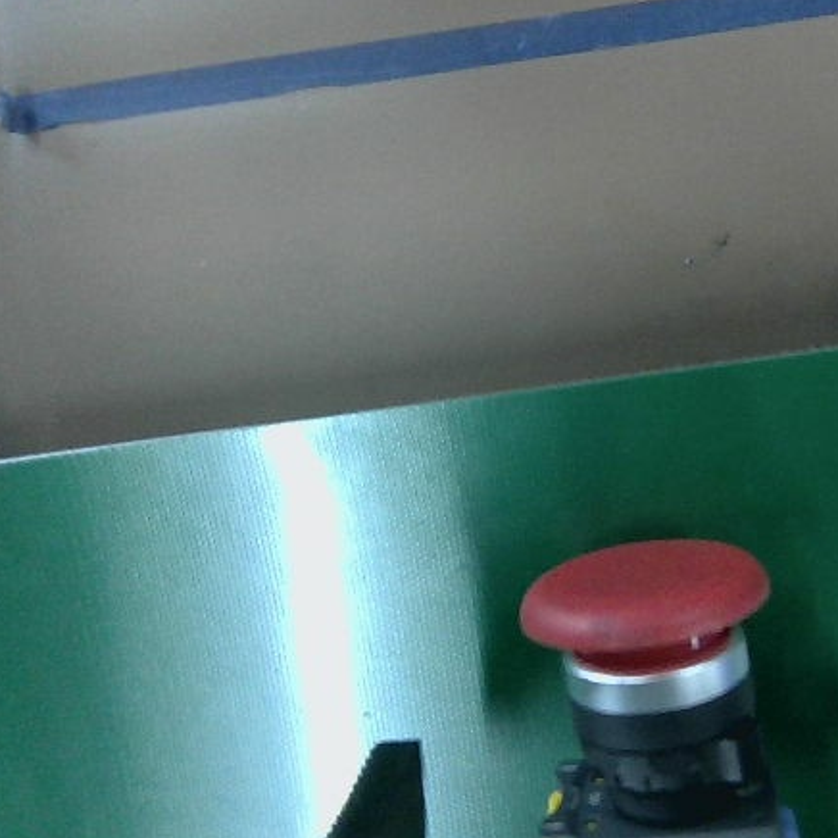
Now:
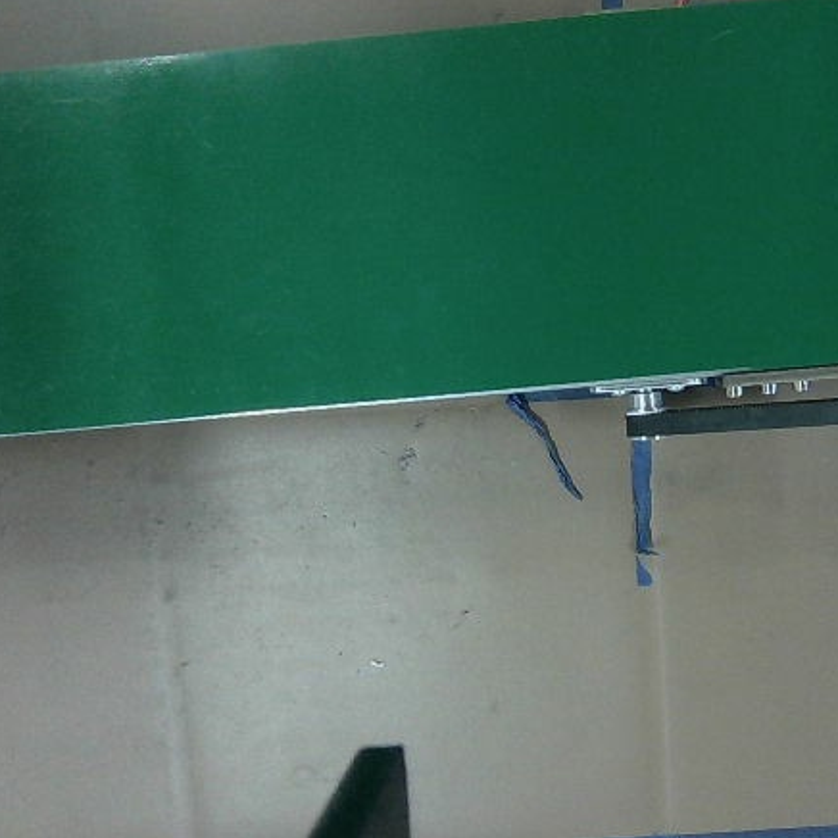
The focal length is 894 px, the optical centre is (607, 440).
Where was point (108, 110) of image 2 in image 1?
out of view
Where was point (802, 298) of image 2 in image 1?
out of view
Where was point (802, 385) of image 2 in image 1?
out of view
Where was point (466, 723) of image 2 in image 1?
out of view
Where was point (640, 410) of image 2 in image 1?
out of view
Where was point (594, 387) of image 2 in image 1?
out of view
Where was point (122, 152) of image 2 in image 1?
out of view
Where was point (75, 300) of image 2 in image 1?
out of view
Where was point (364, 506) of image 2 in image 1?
out of view
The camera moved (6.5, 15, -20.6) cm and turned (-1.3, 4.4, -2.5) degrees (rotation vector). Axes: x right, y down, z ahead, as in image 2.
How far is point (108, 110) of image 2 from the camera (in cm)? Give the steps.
In image 1: out of view, so can't triangulate
Depth by eye ≈ 37.2 cm
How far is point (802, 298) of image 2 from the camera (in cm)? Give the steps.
In image 1: out of view, so can't triangulate
Depth by eye ≈ 37.2 cm
